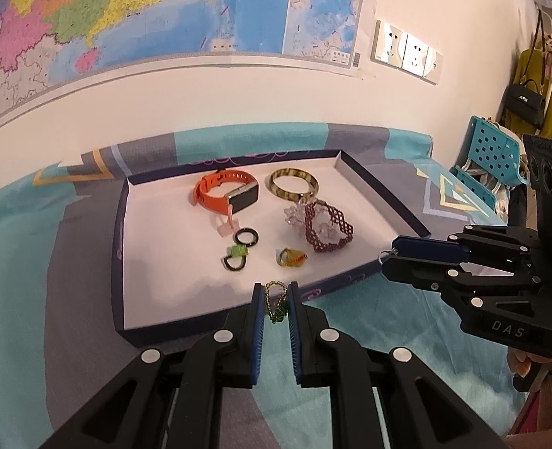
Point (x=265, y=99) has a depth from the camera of 32.7 centimeters.
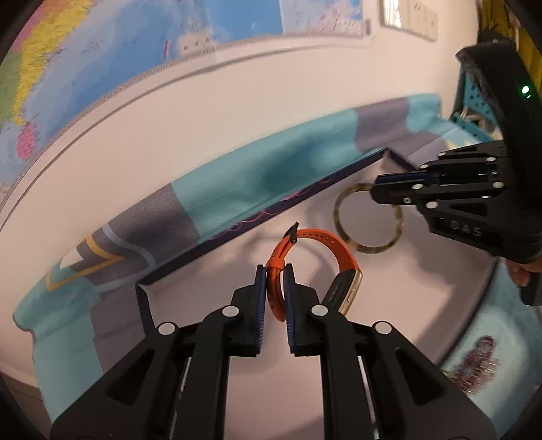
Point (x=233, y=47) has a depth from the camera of 14.1 centimeters.
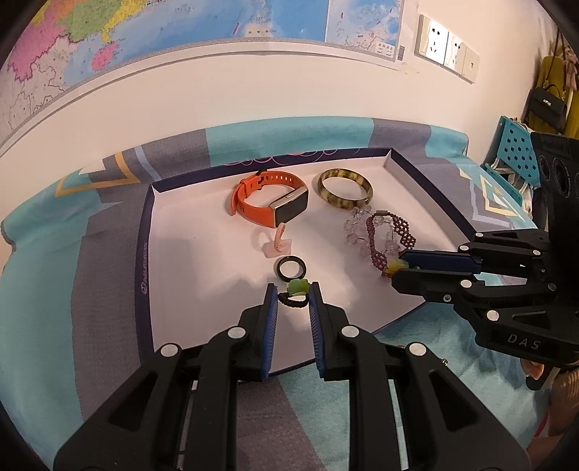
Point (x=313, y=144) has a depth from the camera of 29.6 centimeters.
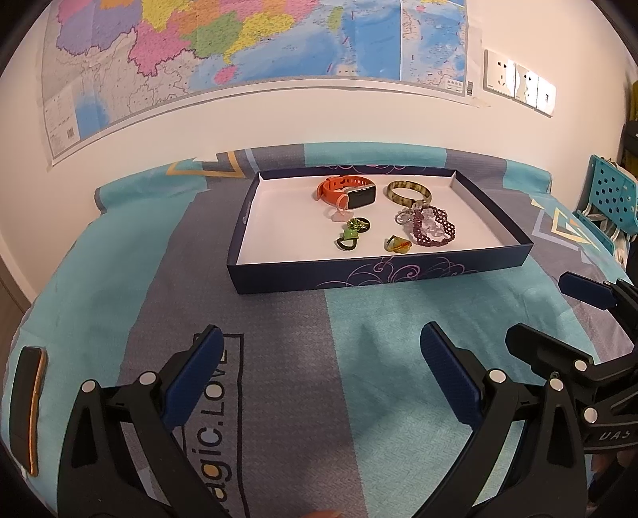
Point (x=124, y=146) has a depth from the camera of 31.4 centimeters.
